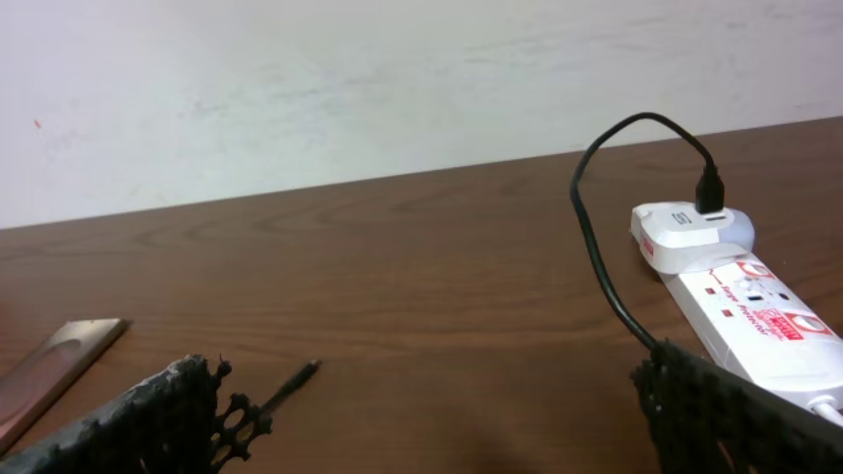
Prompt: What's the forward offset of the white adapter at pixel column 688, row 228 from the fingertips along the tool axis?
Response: 21.0cm.

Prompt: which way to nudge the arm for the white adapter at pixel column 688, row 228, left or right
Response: Right.

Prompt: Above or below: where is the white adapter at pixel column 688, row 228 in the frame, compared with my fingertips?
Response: Above.

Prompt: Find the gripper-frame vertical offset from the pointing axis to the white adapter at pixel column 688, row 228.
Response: 5.2cm down.

